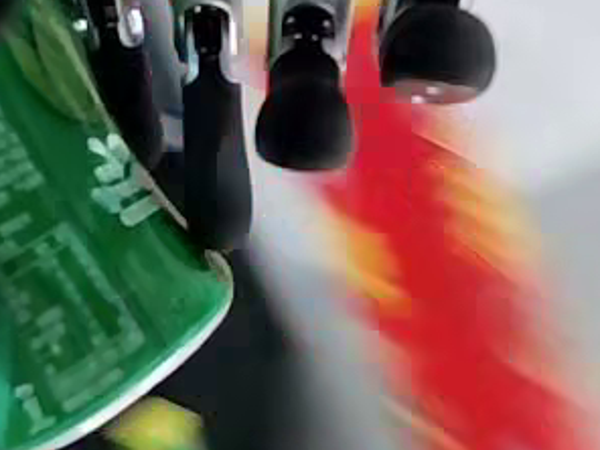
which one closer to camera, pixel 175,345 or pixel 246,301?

pixel 175,345

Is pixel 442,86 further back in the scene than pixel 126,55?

no

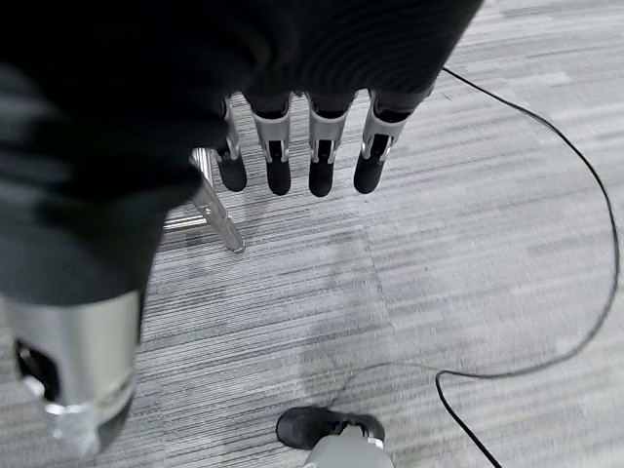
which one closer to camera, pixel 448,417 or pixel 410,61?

pixel 410,61

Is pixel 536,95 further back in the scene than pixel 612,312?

yes

